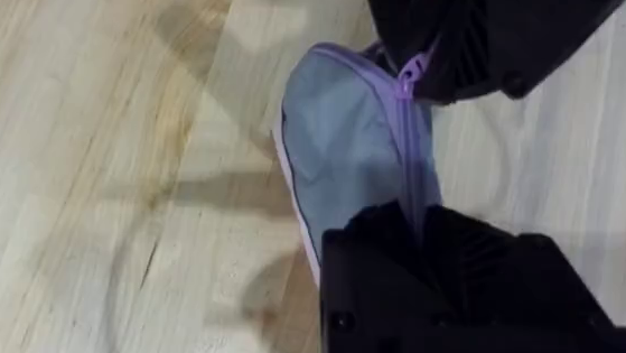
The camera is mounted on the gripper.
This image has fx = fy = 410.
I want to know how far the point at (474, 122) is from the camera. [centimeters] 29.1 centimetres
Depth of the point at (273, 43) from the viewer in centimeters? 29.5 centimetres
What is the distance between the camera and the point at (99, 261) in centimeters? 26.5 centimetres
